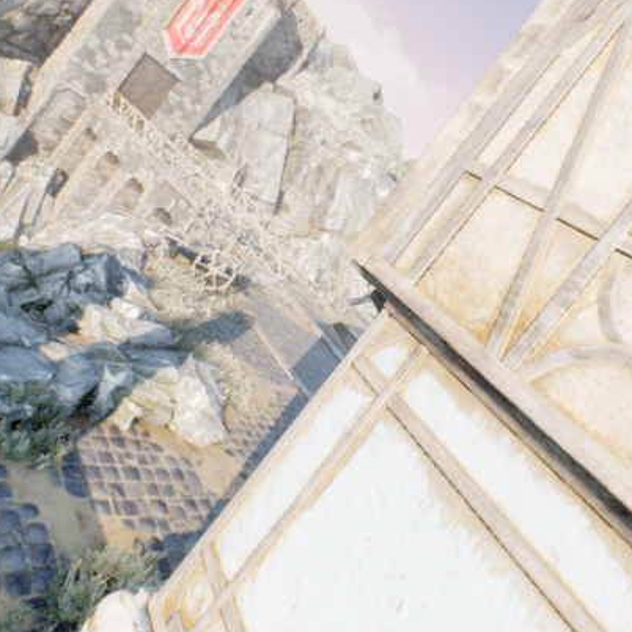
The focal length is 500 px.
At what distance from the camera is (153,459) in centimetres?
733

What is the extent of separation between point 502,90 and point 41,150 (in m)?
32.1

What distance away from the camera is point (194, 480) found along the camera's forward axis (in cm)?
754

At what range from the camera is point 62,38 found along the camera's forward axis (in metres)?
27.4

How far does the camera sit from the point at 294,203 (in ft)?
131

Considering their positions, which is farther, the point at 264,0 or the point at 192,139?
the point at 192,139

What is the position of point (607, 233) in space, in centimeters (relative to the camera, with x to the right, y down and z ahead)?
(158, -45, 255)

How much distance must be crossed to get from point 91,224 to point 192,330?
4.23m

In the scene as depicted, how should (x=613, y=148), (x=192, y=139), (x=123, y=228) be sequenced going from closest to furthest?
(x=613, y=148)
(x=123, y=228)
(x=192, y=139)

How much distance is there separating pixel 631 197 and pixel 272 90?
39.8 m

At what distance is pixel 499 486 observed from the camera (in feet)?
9.23

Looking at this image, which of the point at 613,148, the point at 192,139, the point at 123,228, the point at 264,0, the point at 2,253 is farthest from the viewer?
the point at 192,139

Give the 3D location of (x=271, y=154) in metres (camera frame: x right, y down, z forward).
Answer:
(-3.44, -12.76, 38.45)

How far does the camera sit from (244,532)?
391cm

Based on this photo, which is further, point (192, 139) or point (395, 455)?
point (192, 139)

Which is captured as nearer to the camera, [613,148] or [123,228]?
[613,148]

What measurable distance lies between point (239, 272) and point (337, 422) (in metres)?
11.4

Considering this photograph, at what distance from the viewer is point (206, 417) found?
8337 millimetres

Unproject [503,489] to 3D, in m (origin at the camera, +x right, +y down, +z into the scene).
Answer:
(1.02, 0.91, 2.79)

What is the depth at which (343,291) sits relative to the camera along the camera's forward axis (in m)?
39.0

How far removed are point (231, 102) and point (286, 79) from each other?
228 inches

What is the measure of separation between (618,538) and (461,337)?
1190mm

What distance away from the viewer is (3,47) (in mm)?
26208
